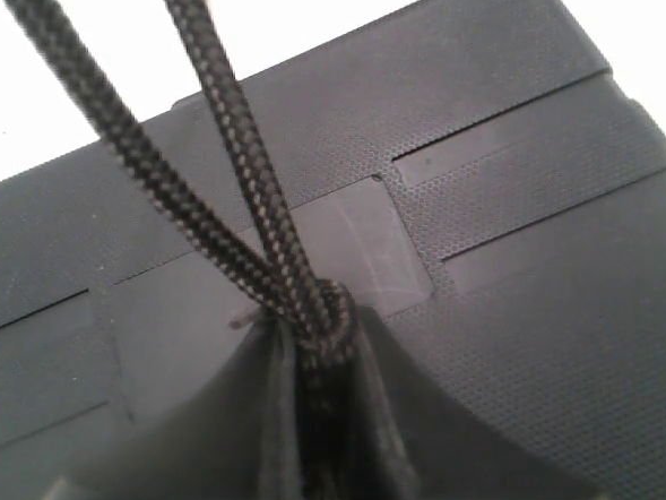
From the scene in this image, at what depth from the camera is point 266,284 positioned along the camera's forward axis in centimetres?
10.9

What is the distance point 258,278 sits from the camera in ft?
0.354

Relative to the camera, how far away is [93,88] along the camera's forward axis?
8.9 centimetres

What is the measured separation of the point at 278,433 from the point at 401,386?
2.2cm

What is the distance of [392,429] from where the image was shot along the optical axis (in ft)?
0.235

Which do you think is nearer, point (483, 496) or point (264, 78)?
point (483, 496)

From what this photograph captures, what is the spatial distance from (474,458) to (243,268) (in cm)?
5.7

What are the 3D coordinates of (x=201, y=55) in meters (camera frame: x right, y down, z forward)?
(-0.022, -0.033, 0.093)

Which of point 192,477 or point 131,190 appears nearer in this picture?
point 192,477

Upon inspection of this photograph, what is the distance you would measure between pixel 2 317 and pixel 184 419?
0.149 meters

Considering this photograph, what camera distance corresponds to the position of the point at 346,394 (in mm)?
106

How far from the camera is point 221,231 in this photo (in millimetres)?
103

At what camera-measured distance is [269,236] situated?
10.2 cm

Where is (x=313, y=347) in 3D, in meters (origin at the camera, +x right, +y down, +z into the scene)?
(-0.004, 0.018, 0.103)

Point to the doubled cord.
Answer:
(226, 128)

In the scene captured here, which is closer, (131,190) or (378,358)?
(378,358)

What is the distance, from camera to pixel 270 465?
0.206 feet
